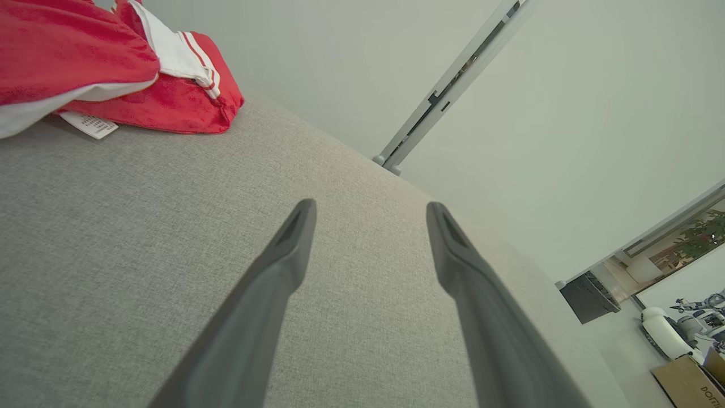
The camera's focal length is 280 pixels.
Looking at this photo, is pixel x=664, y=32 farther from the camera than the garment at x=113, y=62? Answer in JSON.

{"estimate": true}

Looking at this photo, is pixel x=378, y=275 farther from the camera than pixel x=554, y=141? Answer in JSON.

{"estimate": false}

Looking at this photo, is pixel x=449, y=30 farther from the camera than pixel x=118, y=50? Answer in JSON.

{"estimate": true}

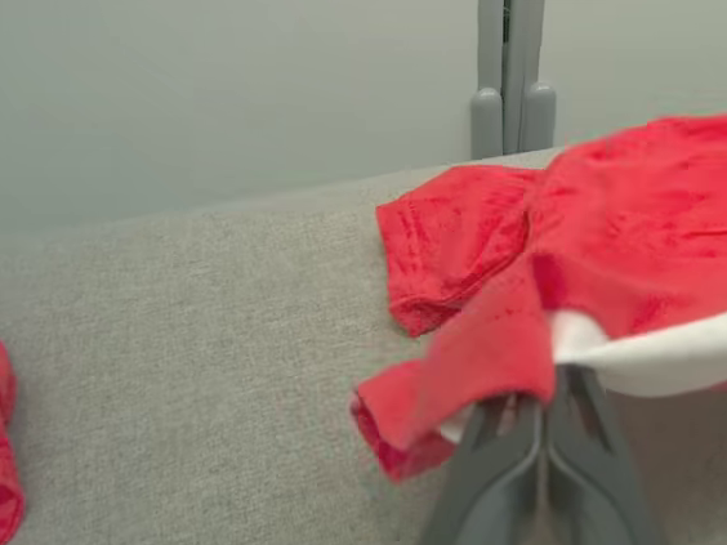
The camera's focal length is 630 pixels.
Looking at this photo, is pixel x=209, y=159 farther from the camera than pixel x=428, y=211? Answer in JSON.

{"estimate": true}

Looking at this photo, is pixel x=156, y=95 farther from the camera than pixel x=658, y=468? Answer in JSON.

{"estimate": true}

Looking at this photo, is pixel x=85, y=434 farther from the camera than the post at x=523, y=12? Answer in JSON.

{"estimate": false}

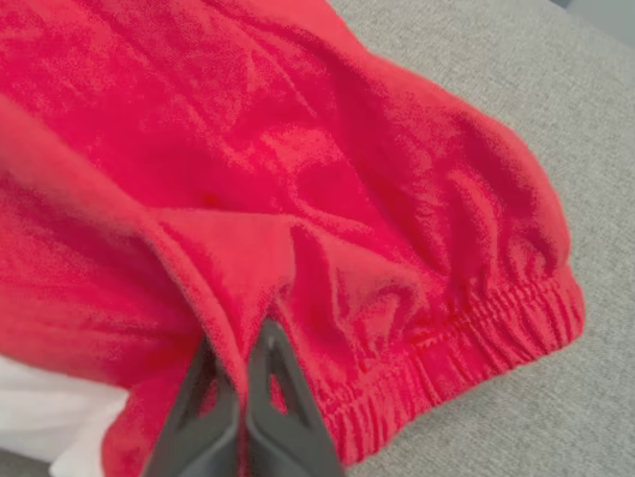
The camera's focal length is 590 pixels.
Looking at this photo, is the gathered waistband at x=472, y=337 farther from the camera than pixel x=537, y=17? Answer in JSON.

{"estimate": false}

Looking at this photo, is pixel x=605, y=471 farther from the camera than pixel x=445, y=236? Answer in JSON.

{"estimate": true}

